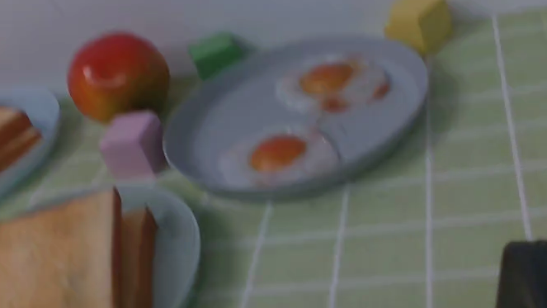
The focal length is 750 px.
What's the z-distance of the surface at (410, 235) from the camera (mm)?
Approximately 400 millimeters
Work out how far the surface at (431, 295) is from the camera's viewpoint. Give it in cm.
Approximately 36 centimeters
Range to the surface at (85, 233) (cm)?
Approximately 42 centimeters
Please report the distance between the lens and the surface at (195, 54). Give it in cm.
Approximately 59 centimeters
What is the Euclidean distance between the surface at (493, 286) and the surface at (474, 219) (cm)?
Approximately 5 centimeters
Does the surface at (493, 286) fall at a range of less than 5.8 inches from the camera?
No
